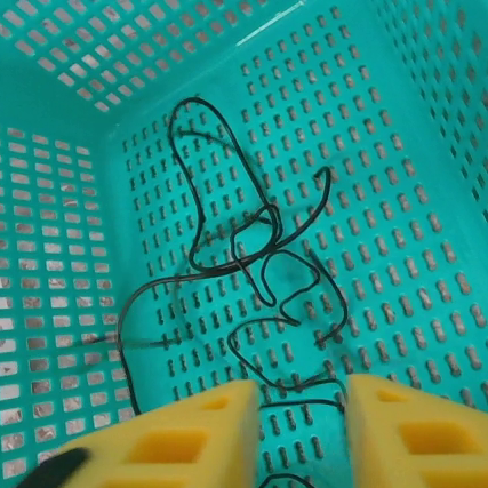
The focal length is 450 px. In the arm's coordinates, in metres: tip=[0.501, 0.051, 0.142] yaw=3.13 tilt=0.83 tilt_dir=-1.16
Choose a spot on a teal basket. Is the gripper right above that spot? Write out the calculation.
Teal basket: pixel (474, 96)
Spot straight below the gripper: (412, 379)
Gap right in the picture ~ 0.042 m
Gap up in the picture ~ 0.089 m
Picture right, in the arm's axes = (cos(yaw), sin(yaw)) = (cos(3.13), sin(3.13)) = (-1.000, 0.012)
Picture up, in the arm's axes = (-sin(yaw), cos(yaw)) = (-0.012, -1.000)
Move = gap right * picture right + gap up * picture up = 0.042 * (-1.000, 0.012) + 0.089 * (-0.012, -1.000) = (-0.043, -0.088) m
New position = tip + move = (0.501, 0.051) + (-0.043, -0.088) = (0.458, -0.037) m
Length of the move = sqrt((-0.043)**2 + (-0.088)**2) = 0.098 m
Lined up (within 0.02 m)? 0.098 >= 0.02, so no
